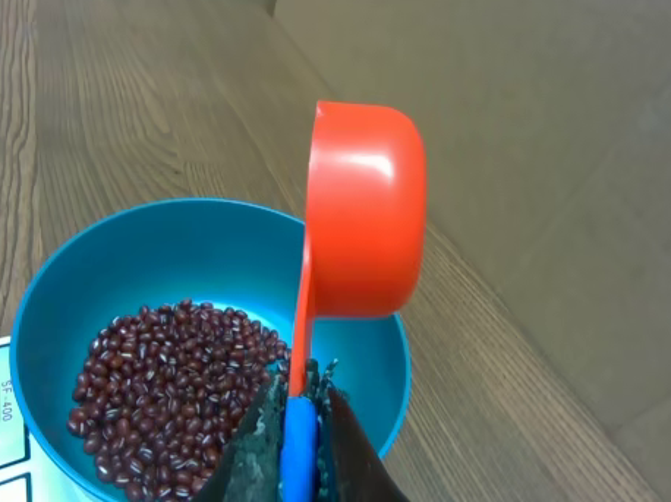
sideways and up-down end effector shift to the red-orange scoop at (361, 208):
1.1cm to the right, 3.0cm up.
the red-orange scoop depth along approach from fingertips:
3.4cm.
